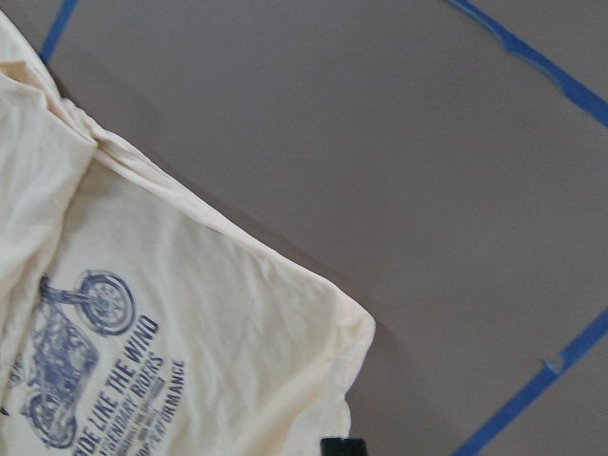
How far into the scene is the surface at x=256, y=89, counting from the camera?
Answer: 285 millimetres
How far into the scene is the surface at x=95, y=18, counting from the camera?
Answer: 305 millimetres
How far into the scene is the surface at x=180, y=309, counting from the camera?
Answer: 323 millimetres
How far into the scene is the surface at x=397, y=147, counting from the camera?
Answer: 269 millimetres
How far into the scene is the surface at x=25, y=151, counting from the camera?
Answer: 336 millimetres
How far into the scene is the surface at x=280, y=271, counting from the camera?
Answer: 299 millimetres
